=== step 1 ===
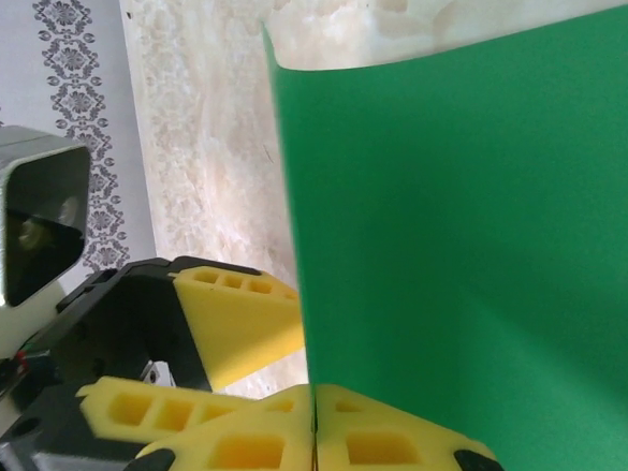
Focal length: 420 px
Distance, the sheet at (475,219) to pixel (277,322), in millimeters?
Close to 89 mm.
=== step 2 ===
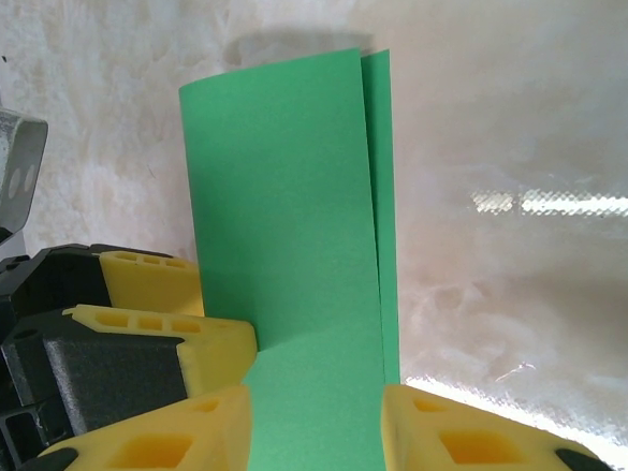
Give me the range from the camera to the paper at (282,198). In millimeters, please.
The depth is 151 mm.
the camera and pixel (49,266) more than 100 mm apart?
yes
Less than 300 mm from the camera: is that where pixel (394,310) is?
yes
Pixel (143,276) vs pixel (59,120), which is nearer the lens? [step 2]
The closer one is pixel (143,276).
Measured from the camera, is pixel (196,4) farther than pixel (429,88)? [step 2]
yes
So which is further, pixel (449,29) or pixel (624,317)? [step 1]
pixel (449,29)
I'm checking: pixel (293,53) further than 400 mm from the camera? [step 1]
no
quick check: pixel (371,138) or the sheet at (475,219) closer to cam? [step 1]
The nearer one is the sheet at (475,219).
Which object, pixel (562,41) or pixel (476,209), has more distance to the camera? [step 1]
Pixel (476,209), by depth.
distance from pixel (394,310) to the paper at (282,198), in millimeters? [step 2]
55 mm or so.
